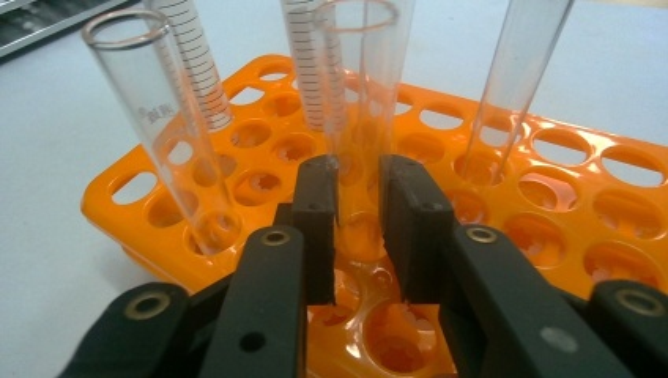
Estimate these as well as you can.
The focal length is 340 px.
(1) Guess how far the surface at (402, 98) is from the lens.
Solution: 6.2 in from the camera.
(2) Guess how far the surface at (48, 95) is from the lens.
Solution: 11.0 in from the camera.
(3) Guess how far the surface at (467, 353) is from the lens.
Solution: 2.6 in from the camera.
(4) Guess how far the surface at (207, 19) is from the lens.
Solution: 13.9 in from the camera.
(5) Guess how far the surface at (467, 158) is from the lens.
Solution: 4.8 in from the camera.
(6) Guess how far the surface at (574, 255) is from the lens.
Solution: 3.8 in from the camera.
